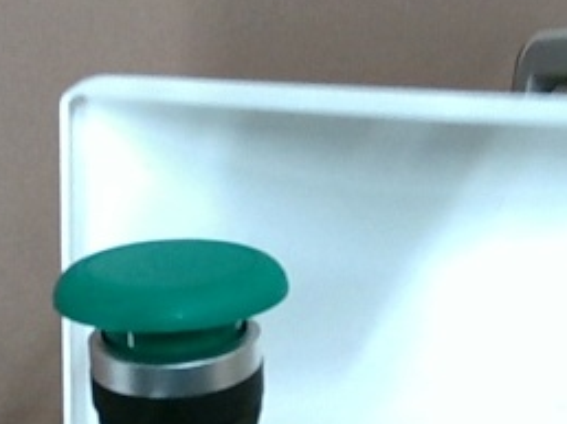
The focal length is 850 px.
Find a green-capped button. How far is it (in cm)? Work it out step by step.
Location: (170, 299)
Edges: (53, 300), (280, 300)
Span in pixels = 280 − 53 = 227 px
Real span ≈ 3.8 cm
Distance from the camera = focal length × real span / span in pixels = 850 × 3.8 / 227 = 14.2 cm
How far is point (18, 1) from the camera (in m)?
0.275
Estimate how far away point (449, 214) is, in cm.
21.1
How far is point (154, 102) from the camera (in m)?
0.187
